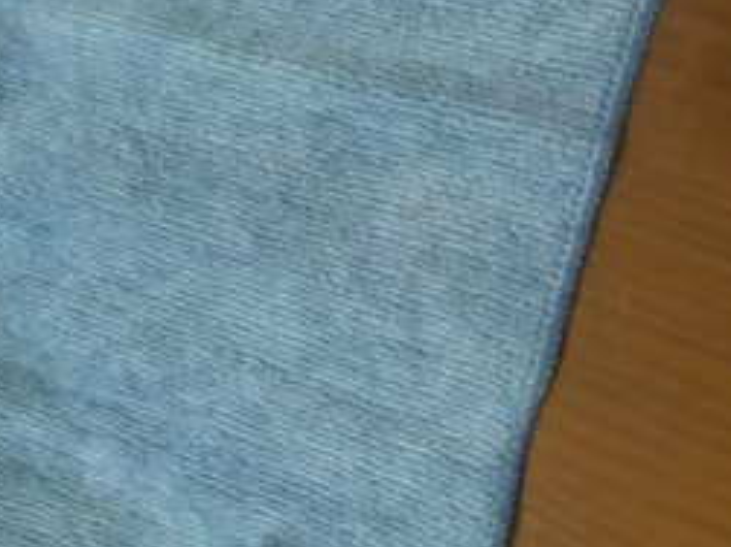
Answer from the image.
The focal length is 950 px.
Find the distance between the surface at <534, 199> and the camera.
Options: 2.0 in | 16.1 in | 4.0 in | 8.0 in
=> 8.0 in
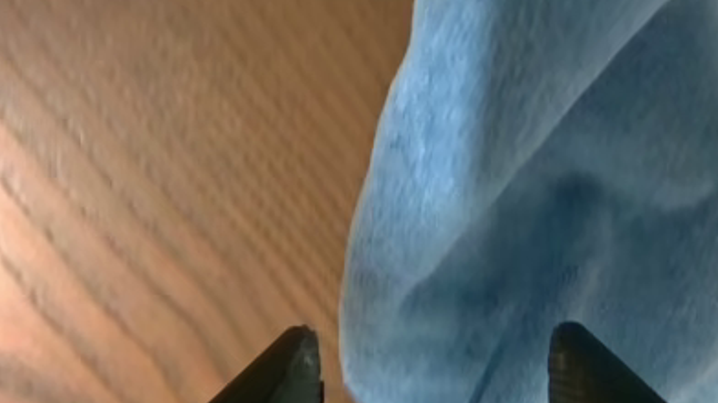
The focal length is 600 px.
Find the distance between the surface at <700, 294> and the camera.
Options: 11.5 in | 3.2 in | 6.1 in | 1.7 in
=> 6.1 in
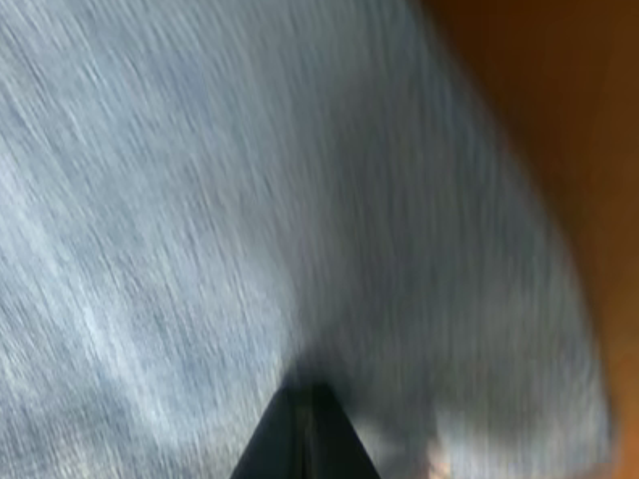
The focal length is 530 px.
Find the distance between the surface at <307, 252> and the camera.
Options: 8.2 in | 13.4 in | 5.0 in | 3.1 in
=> 3.1 in
